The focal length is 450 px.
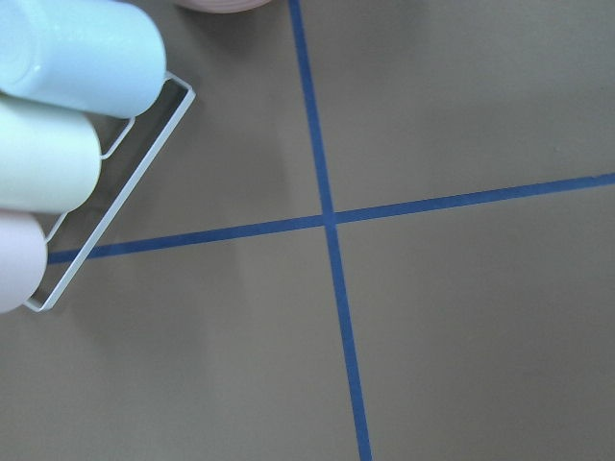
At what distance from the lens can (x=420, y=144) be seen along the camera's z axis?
0.390 m

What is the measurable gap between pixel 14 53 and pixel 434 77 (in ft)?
1.029

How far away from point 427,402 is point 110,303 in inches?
11.01

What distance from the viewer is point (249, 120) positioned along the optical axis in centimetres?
39.1

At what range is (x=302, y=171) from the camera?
38.8 cm

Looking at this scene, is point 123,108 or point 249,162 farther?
point 249,162

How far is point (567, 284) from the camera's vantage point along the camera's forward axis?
0.383 m

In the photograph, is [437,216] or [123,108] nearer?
[123,108]

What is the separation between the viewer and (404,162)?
38.9 cm

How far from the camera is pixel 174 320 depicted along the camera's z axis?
379 millimetres

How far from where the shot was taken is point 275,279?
382mm

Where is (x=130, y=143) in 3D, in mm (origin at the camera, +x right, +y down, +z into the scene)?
(-154, -78, 387)

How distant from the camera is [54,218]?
382 mm

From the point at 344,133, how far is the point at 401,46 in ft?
0.305

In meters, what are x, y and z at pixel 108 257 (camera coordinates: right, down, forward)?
(-0.171, 0.021, 0.382)

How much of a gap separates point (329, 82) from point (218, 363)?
10.28 inches

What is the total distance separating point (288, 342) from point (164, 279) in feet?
0.387

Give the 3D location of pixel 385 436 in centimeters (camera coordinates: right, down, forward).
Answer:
(6.5, 17.0, 37.4)

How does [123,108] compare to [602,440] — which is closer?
[123,108]

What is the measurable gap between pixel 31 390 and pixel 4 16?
293 mm

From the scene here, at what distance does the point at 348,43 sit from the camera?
0.396 metres
